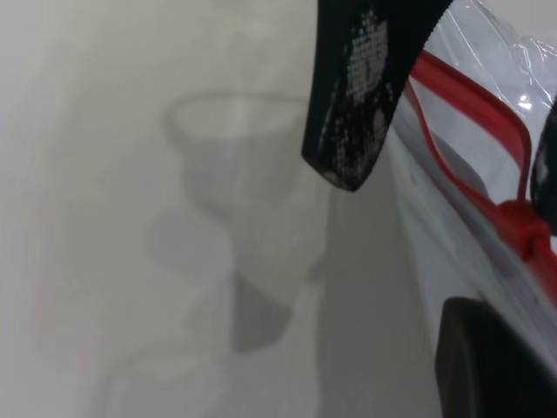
Operator: Work out how much farther the point at column 274, row 158 lies from the camera than the point at column 398, row 378 does.
(A) 56 millimetres
(B) 28 millimetres
Robot: A
Operator: I wonder if the point at column 287, row 391 is further away from the camera than the point at column 111, row 217.
(A) No
(B) Yes
Robot: A
Operator: How far off is the point at column 4, row 368 from whoever took this picture?
(A) 196 millimetres
(B) 52 millimetres
(C) 101 millimetres
Robot: A
